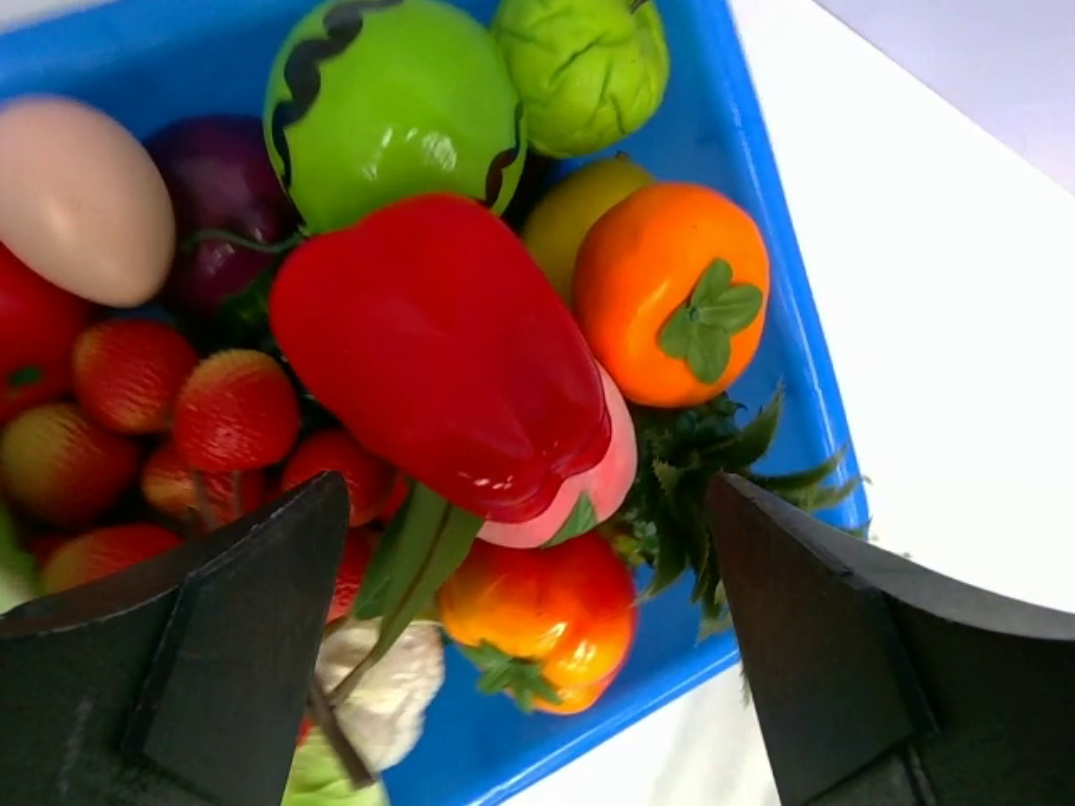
**Question:** Find any food. Give the pixel, then the depth in centimeters. If it isn't there, say "unknown".
**Answer:** x=672, y=303, 22.8 cm

**Question:** Point to a red pepper, then give the depth in centimeters. If it isn't there, say "unknown".
**Answer:** x=439, y=353, 16.5 cm

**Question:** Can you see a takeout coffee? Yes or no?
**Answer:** no

